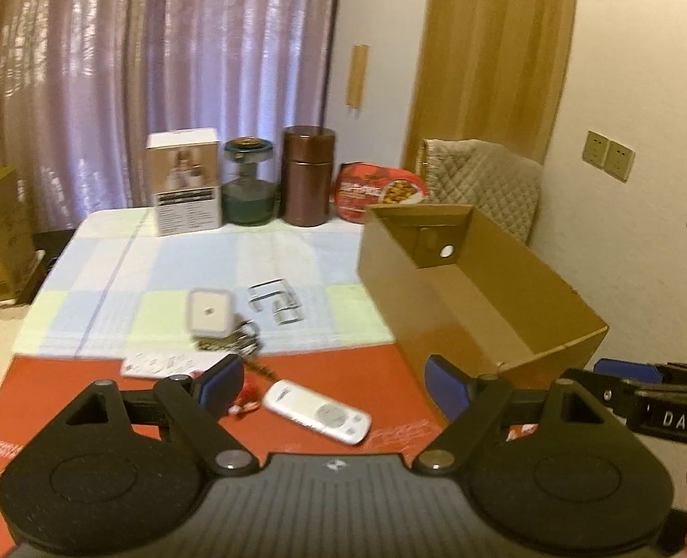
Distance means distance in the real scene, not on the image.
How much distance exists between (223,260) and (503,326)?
0.486m

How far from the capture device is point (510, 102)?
773 millimetres

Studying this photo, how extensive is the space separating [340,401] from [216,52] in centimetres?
141.4

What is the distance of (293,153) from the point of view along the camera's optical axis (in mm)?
630

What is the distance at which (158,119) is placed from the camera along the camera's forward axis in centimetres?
122.2

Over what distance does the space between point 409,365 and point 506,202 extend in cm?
65.5

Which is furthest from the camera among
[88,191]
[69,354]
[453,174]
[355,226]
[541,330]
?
[88,191]

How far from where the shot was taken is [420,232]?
576 mm

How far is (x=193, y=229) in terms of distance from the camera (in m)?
0.634

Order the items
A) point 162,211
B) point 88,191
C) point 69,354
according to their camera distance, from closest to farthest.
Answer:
point 69,354 < point 162,211 < point 88,191

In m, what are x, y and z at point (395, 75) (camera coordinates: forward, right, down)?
(0.780, 0.136, -0.525)

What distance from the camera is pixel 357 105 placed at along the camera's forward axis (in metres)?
1.024

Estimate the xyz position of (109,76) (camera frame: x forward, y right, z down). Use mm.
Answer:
(1035, -986, -856)

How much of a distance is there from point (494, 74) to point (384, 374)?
781mm

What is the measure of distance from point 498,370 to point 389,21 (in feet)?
3.010

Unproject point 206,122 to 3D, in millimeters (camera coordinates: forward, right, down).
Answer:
(1315, -594, -679)

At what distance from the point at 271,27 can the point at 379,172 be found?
3.212 ft

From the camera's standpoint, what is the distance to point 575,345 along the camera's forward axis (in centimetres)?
31.3

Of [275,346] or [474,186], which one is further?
[474,186]

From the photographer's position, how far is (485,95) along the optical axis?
0.746m

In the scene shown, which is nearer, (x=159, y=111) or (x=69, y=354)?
(x=69, y=354)

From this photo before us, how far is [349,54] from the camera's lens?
41.98 inches

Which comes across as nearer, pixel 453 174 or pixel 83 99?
pixel 453 174
